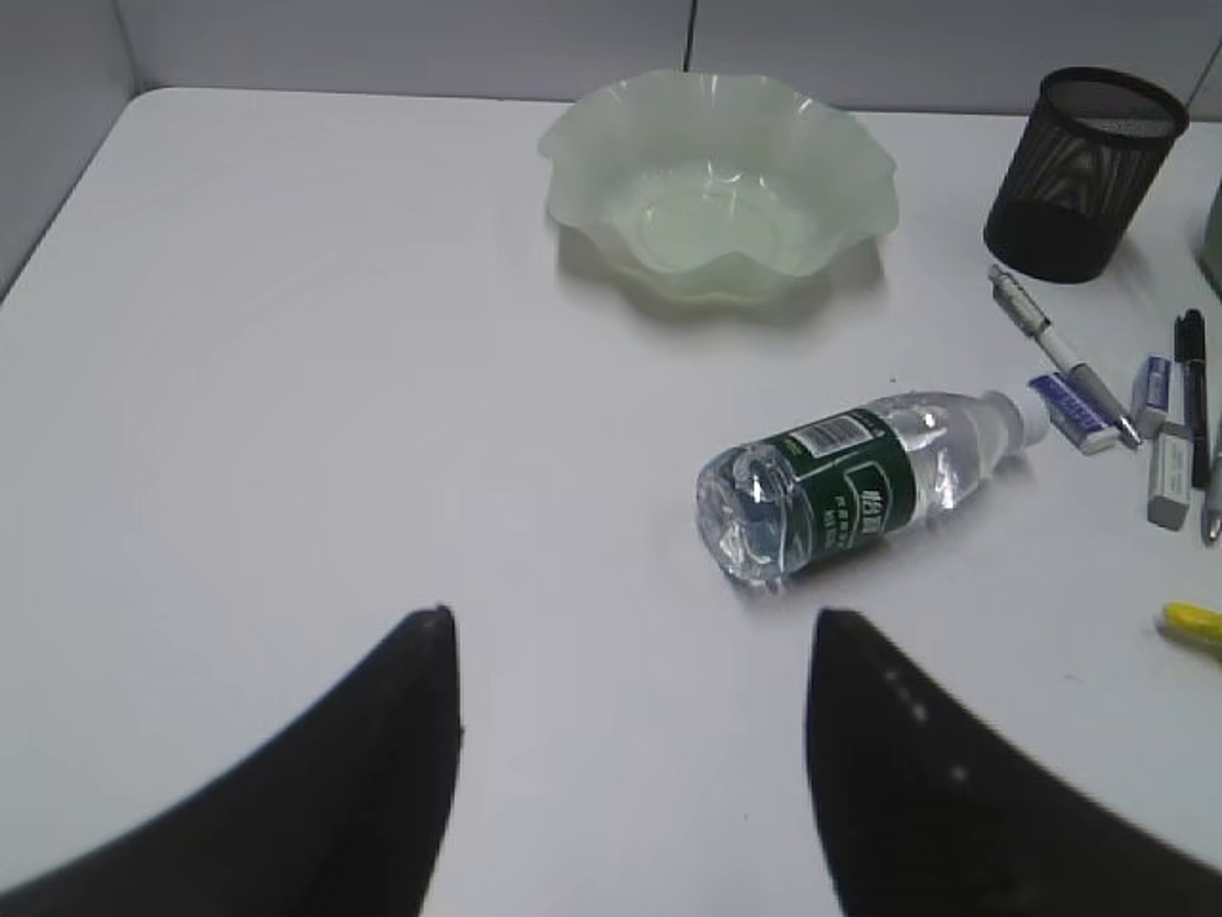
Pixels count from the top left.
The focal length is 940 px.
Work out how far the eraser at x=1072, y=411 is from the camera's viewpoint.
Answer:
495 millimeters
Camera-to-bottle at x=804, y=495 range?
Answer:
386 millimeters
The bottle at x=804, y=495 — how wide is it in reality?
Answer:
54 millimeters
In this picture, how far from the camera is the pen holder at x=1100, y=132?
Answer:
516 millimeters
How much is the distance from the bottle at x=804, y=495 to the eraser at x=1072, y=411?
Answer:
198 millimeters
